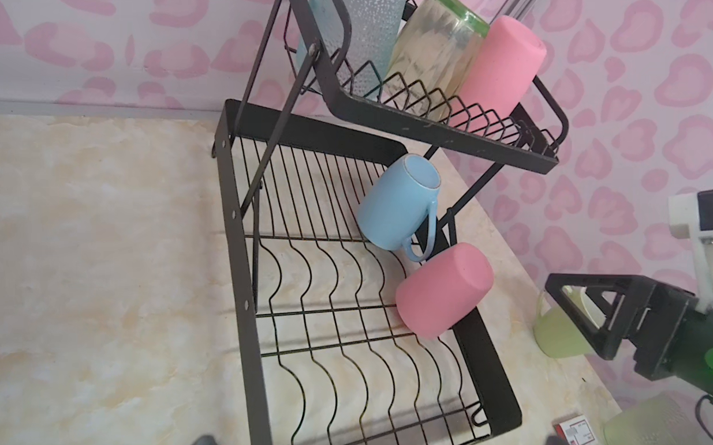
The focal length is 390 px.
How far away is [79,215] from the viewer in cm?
38.7

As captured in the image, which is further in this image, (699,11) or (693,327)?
(699,11)

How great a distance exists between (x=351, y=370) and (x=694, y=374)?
291 mm

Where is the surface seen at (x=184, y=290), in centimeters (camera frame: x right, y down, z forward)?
(-16.8, 6.4, 39.1)

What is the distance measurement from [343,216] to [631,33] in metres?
0.543

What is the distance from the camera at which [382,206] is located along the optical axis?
49.1 cm

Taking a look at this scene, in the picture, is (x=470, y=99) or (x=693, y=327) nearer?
(x=693, y=327)

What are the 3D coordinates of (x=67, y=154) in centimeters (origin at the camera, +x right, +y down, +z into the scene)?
(-29.4, -6.4, 41.7)

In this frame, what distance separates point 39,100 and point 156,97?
117 mm

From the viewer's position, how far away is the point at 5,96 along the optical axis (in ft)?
1.433

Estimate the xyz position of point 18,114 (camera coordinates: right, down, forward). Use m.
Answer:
(-0.342, -0.102, 0.419)

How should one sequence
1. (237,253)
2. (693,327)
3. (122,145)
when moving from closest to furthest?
(693,327), (237,253), (122,145)

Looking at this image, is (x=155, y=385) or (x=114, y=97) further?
(x=114, y=97)

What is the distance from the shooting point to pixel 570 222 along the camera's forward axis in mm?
712

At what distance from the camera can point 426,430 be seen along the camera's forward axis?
1.318 feet

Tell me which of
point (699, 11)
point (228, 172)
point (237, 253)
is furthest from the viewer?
point (699, 11)

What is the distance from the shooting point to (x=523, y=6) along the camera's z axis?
70.7cm

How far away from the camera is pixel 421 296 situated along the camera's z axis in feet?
1.466

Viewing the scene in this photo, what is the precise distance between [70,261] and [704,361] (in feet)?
1.701

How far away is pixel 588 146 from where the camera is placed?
673 millimetres

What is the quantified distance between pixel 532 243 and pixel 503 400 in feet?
1.369

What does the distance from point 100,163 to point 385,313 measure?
0.347m

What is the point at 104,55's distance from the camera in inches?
17.88
